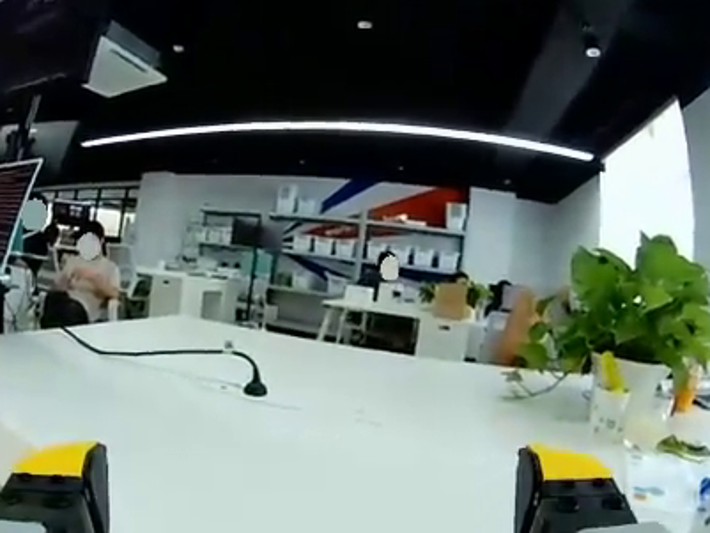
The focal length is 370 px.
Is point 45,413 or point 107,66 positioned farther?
point 107,66

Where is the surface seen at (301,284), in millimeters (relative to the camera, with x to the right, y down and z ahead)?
(-714, 238, 5006)

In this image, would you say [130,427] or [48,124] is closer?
[130,427]

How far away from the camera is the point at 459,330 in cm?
275.2

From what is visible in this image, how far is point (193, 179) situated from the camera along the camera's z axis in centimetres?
531.4

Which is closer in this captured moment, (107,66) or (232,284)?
(107,66)

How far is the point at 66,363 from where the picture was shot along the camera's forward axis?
0.475 metres

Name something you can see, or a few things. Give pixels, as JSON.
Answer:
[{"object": "black cable", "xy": [255, 388]}]

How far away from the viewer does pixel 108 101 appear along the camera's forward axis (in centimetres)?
338.7

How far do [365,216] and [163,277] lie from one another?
111.83 inches

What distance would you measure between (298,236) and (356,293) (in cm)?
209.0

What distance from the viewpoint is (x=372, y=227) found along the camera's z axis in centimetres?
510.1

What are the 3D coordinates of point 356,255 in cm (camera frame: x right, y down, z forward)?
(2.4, -14.3, 504.5)

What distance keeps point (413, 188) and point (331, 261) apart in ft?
5.010

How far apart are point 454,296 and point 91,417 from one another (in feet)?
9.047

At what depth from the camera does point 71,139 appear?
1.445m

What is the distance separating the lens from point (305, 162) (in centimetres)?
535.4

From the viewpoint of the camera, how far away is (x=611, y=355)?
1.717 ft
